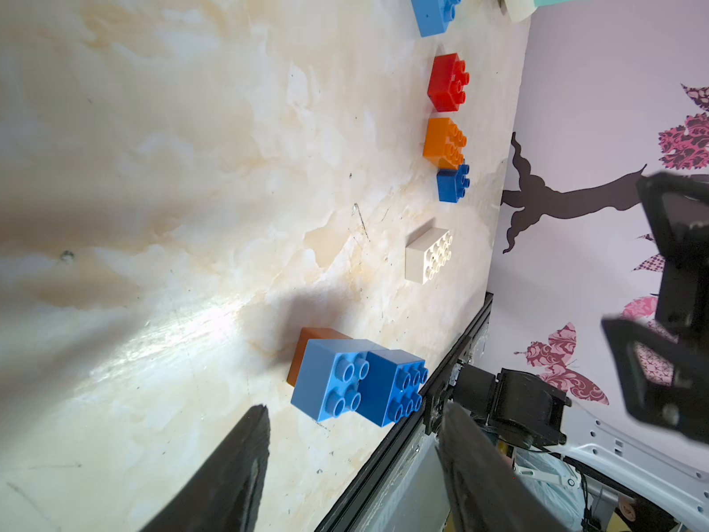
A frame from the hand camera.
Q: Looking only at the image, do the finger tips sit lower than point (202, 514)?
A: no
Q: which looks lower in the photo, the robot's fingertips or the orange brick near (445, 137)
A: the robot's fingertips
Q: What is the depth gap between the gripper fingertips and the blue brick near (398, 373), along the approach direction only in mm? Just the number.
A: 51
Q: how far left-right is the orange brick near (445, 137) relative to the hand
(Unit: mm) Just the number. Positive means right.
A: 80
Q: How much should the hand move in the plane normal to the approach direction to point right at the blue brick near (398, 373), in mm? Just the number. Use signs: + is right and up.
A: (24, -34)
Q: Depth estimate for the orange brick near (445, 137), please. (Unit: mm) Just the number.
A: 256
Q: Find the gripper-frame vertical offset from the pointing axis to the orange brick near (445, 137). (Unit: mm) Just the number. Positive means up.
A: 57
